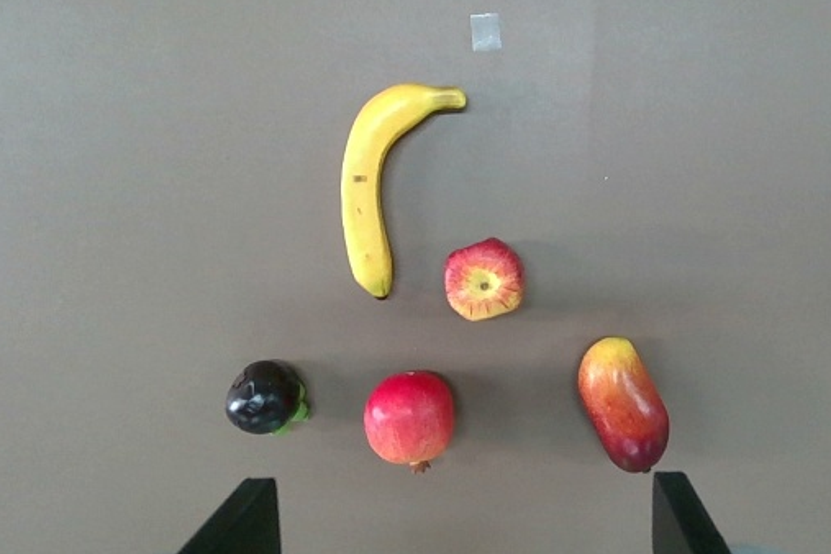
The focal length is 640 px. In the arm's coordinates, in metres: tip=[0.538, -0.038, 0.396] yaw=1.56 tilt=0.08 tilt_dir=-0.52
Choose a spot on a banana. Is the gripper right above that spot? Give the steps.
Banana: pixel (397, 107)
Where the gripper would land: (514, 255)
Error right in the picture ≈ -0.093 m
Error up in the picture ≈ 0.122 m
Picture right, in the arm's axes = (cos(yaw), sin(yaw)) = (cos(1.56), sin(1.56)) = (0.011, 1.000)
Picture up, in the arm's axes = (-sin(yaw), cos(yaw)) = (-1.000, 0.011)
Move = error right × picture right + error up × picture up = -0.093 × (0.011, 1.000) + 0.122 × (-1.000, 0.011) = (-0.123, -0.092) m
Goal = tip + move = (0.538, -0.038) + (-0.123, -0.092) = (0.415, -0.130) m
Length of the move = √((-0.123)² + (-0.092)²) = 0.154 m
Lined up (within 0.02 m)? 0.154 ≥ 0.02, so no
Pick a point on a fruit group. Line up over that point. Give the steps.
Fruit group: pixel (615, 385)
Where the gripper would land: (514, 255)
Error right in the picture ≈ 0.081 m
Error up in the picture ≈ -0.108 m
Picture right, in the arm's axes = (cos(yaw), sin(yaw)) = (cos(1.56), sin(1.56)) = (0.011, 1.000)
Picture up, in the arm's axes = (-sin(yaw), cos(yaw)) = (-1.000, 0.011)
Move = error right × picture right + error up × picture up = 0.081 × (0.011, 1.000) + (-0.108) × (-1.000, 0.011) = (0.109, 0.080) m
Goal = tip + move = (0.538, -0.038) + (0.109, 0.080) = (0.647, 0.042) m
Length of the move = √(0.109² + 0.080²) = 0.135 m
Lined up before moving (within 0.02 m)? 0.135 ≥ 0.02, so no
